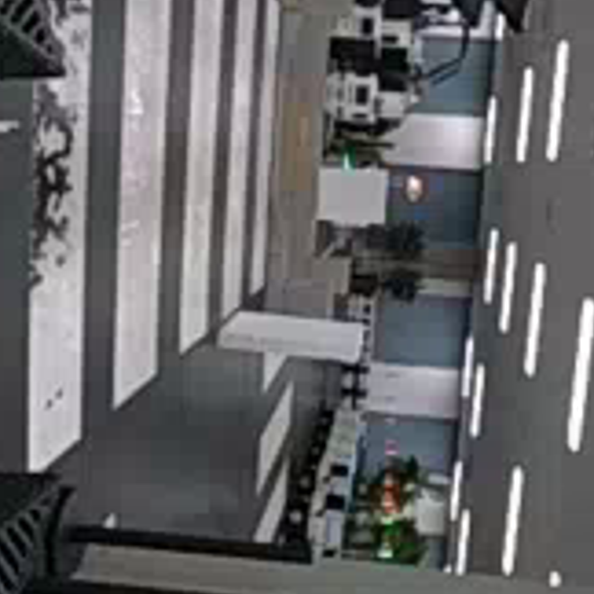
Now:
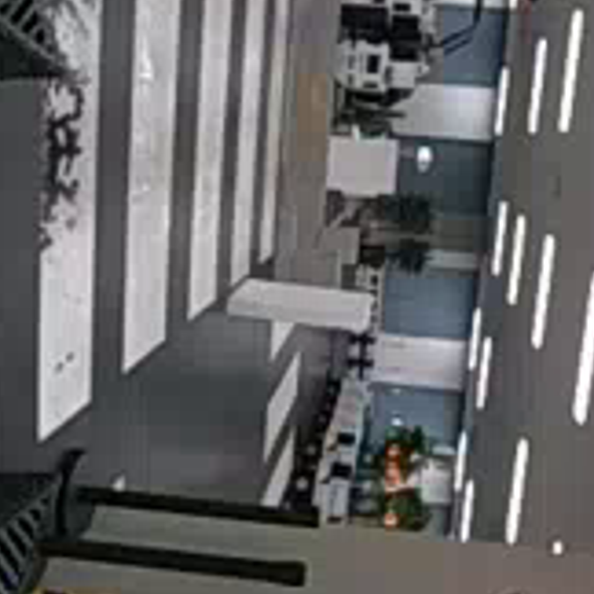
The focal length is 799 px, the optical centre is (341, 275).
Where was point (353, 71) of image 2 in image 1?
[343, 102]
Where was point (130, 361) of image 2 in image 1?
[120, 397]
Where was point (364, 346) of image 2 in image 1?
[357, 376]
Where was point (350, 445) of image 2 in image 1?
[344, 476]
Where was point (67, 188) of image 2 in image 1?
[57, 225]
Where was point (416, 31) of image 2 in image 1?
[404, 62]
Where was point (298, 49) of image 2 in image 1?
[287, 82]
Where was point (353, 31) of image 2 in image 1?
[342, 63]
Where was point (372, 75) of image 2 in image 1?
[361, 106]
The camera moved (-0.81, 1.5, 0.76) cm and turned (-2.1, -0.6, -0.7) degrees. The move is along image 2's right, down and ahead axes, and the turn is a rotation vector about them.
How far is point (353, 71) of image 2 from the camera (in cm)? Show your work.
In image 1: (343, 102)
Lens distortion: small
With the camera's turn undone = (343, 102) rotated by (2.1, 0.6, 0.7) degrees = (354, 71)
Disparity in x = 354 − 353 = 1 px, too small to triangulate
Estimated depth ≈ 896.9 cm
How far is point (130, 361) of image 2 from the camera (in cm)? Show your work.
In image 1: (120, 397)
Lens distortion: small
With the camera's turn undone = (120, 397) rotated by (2.1, 0.6, 0.7) degrees = (129, 364)
Disparity in y = 364 − 361 = 3 px, too small to triangulate
Estimated depth ≈ 331.9 cm
